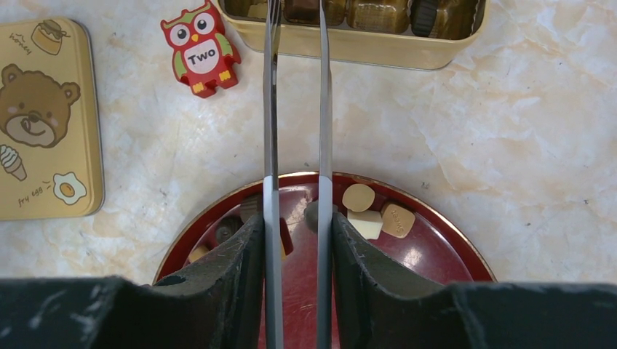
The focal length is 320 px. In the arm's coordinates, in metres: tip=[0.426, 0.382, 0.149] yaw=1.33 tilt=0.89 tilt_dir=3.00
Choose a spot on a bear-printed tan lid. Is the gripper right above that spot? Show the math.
Bear-printed tan lid: pixel (50, 139)
Where the gripper would land: (317, 205)
Offset right in the image ≈ -0.248 m
Offset up in the image ≈ 0.055 m
Image right, in the arm's axes = (cos(yaw), sin(yaw)) = (cos(1.33), sin(1.33)) = (0.238, 0.971)
Image up, in the arm's axes = (-sin(yaw), cos(yaw)) = (-0.971, 0.238)
Move = offset right × image right + offset up × image up = -0.248 × (0.238, 0.971) + 0.055 × (-0.971, 0.238) = (-0.112, -0.228) m
New position = tip + move = (0.426, 0.382) + (-0.112, -0.228) = (0.314, 0.154) m
Length of the move = √((-0.112)² + (-0.228)²) = 0.254 m
Lined up (within 0.02 m)? 0.254 ≥ 0.02, so no
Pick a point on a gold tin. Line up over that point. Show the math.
Gold tin: pixel (401, 50)
Where the gripper would land: (317, 205)
Offset right in the image ≈ 0.062 m
Offset up in the image ≈ 0.113 m
Image right, in the arm's axes = (cos(yaw), sin(yaw)) = (cos(1.33), sin(1.33)) = (0.238, 0.971)
Image up, in the arm's axes = (-sin(yaw), cos(yaw)) = (-0.971, 0.238)
Move = offset right × image right + offset up × image up = 0.062 × (0.238, 0.971) + 0.113 × (-0.971, 0.238) = (-0.095, 0.087) m
New position = tip + move = (0.426, 0.382) + (-0.095, 0.087) = (0.331, 0.469) m
Length of the move = √((-0.095)² + 0.087²) = 0.129 m
Lined up before the move (within 0.02 m)? 0.129 ≥ 0.02, so no
